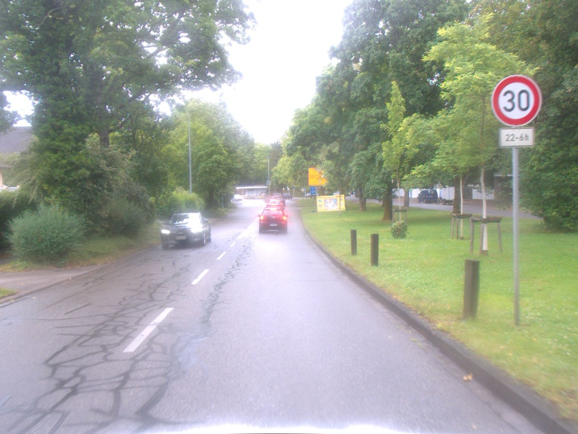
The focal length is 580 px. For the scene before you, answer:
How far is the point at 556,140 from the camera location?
25.4m

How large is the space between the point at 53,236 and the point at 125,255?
4189 millimetres

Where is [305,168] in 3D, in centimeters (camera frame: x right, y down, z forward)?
(195, -550, 6984)

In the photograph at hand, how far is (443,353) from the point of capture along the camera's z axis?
6.47 metres

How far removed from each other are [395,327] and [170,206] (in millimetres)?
34432

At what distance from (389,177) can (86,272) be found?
2294 cm

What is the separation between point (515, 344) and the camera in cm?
594

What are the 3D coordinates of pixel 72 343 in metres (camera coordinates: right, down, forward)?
(-2.54, 1.41, 6.80)

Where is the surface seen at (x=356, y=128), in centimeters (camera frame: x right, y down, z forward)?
(437, -549, 3813)

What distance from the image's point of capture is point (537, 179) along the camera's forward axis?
25809mm

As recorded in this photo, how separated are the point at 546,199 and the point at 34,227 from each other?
2070cm

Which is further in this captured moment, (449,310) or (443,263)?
(443,263)

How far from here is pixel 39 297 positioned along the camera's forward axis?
11430mm

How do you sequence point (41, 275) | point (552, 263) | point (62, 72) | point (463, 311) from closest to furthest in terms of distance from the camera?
point (463, 311) → point (552, 263) → point (41, 275) → point (62, 72)

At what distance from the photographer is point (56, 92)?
58.7 ft

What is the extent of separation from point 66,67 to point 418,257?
11.3 m

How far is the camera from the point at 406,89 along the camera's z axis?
3729 cm

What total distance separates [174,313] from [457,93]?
965cm

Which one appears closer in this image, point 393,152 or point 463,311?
point 463,311

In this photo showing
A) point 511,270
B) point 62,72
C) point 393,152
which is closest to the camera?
point 511,270

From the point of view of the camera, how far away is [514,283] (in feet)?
37.6

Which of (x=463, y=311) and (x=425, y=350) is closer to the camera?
(x=425, y=350)

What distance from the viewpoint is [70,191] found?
61.1 ft
